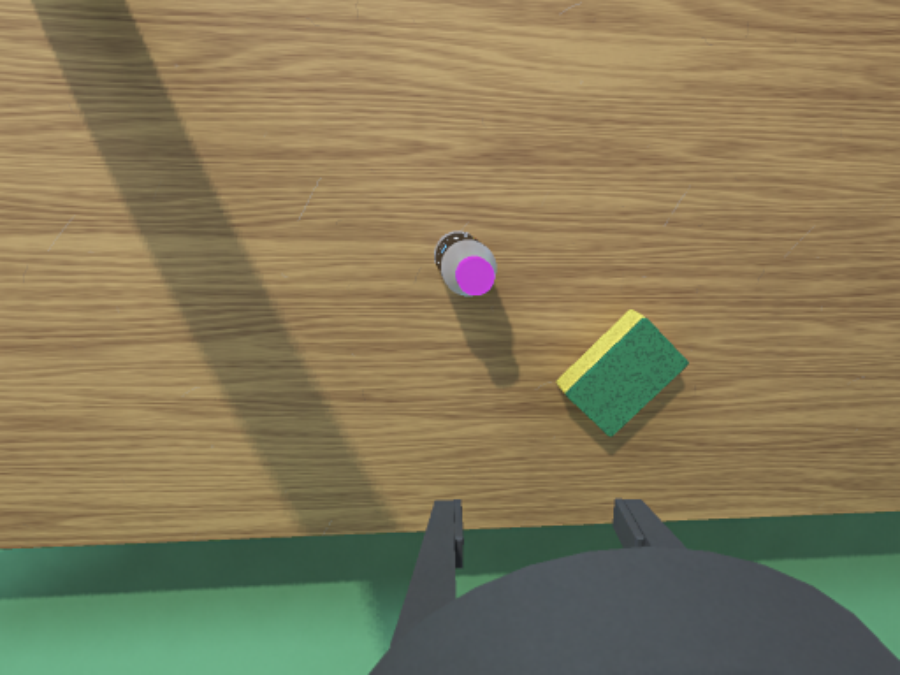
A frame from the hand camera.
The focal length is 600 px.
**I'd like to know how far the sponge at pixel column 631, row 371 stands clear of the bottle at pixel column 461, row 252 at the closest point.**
0.147 meters

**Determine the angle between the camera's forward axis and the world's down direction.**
17 degrees

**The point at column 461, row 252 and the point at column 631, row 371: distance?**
0.230 meters

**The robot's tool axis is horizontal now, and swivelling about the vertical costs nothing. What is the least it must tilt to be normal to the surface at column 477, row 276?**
90 degrees

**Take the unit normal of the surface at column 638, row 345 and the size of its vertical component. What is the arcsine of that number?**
90 degrees

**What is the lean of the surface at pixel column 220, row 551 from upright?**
0 degrees

